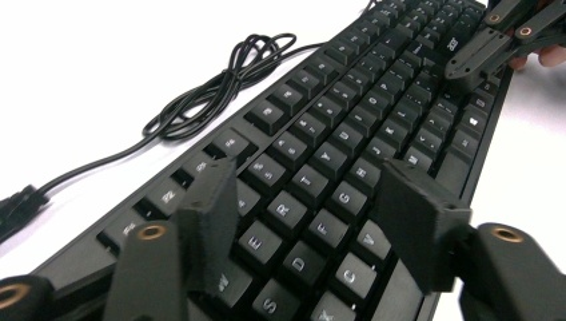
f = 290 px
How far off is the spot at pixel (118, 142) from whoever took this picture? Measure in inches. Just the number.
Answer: 6.1
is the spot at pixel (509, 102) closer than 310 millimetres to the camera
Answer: yep
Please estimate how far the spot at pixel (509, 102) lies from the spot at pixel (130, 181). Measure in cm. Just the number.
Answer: 28.2
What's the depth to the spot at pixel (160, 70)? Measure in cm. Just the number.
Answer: 19.4
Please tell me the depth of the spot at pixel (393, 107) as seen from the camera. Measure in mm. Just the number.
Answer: 185
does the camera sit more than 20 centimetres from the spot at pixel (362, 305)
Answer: nope
